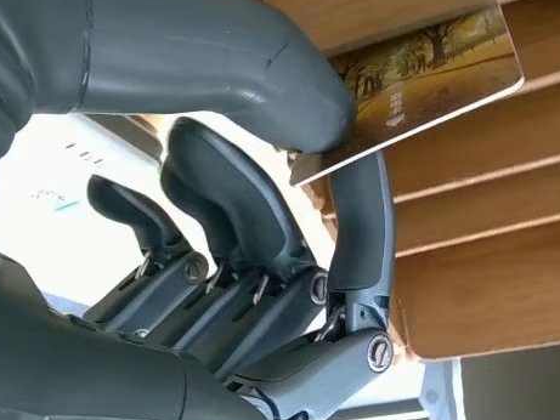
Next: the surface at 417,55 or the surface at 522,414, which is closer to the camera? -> The surface at 417,55.
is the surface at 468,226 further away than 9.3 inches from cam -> Nope.
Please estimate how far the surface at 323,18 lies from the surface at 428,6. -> 1.2 inches.
